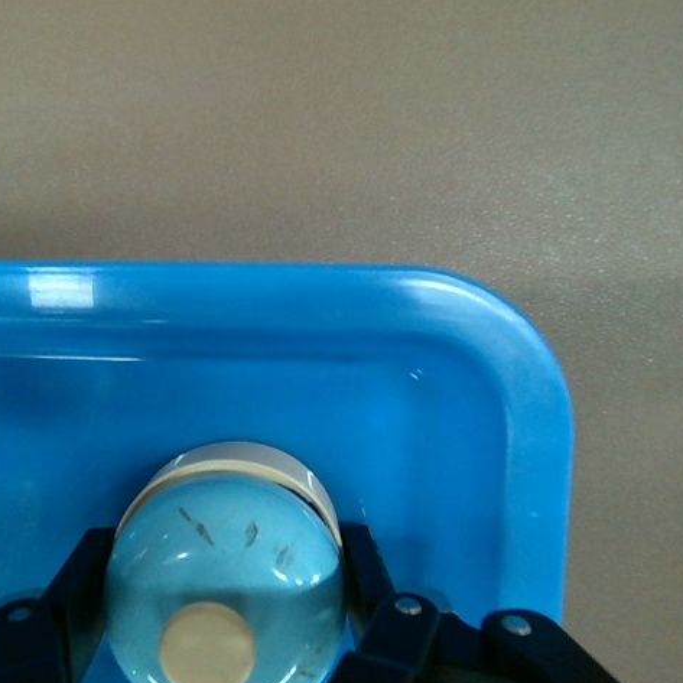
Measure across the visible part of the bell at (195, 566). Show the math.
True span ~ 5.4 cm
Edge pixels: (107, 566), (342, 566)
Span in the image = 342 - 107 = 235 px
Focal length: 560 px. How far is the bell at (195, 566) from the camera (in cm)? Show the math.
Distance = focal length * true span / span in the image = 560 * 5.4 / 235 = 12.9 cm
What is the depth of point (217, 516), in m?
0.123
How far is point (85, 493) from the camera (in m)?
0.157
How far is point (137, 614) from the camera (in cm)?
12.2
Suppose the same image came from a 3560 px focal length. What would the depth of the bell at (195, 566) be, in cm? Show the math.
Distance = focal length * true span / span in the image = 3560 * 5.4 / 235 = 81.8 cm
